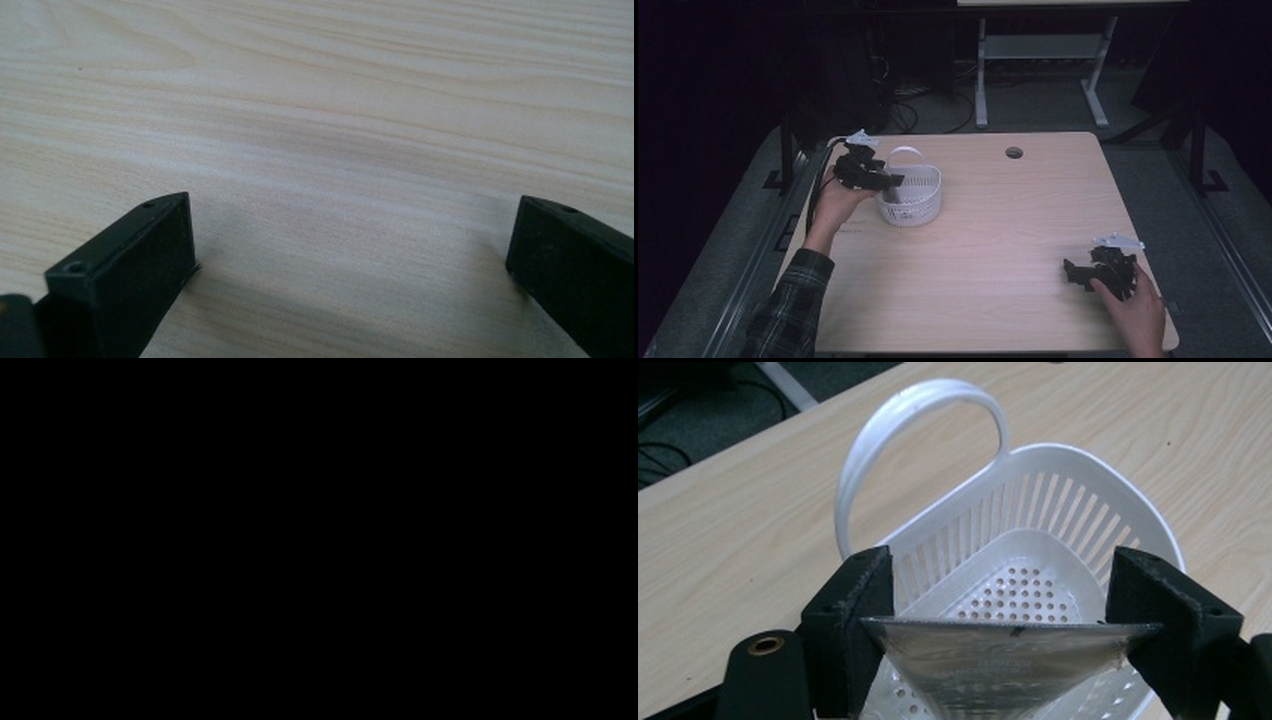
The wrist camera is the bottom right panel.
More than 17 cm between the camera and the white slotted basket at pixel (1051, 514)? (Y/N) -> Y
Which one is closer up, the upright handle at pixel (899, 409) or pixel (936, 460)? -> the upright handle at pixel (899, 409)
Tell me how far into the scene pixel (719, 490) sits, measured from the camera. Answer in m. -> roughly 0.299 m
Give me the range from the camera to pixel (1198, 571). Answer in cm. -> roughly 26.0 cm
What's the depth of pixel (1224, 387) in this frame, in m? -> roughly 0.366 m
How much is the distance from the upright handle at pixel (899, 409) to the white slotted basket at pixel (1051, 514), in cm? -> roughly 13.0 cm
